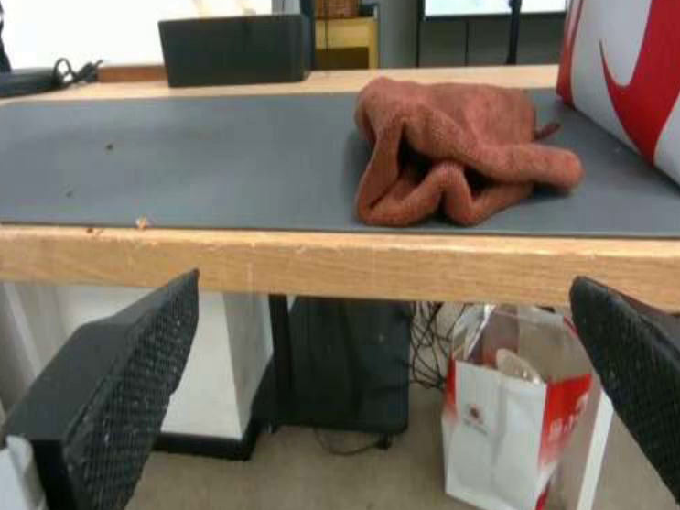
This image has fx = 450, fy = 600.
The towel at (455, 150) is how far from the camera? Measure in millimetres. A rough figure will do. Just the number.
215
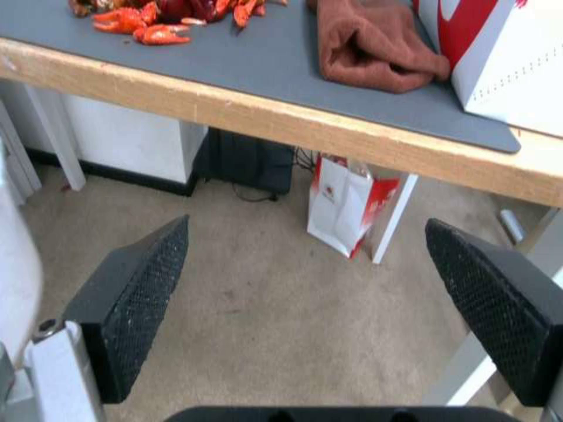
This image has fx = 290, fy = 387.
The table at (328, 132) is how far from the camera? Measure in millimetres. A rough figure will do. Just the number.
229
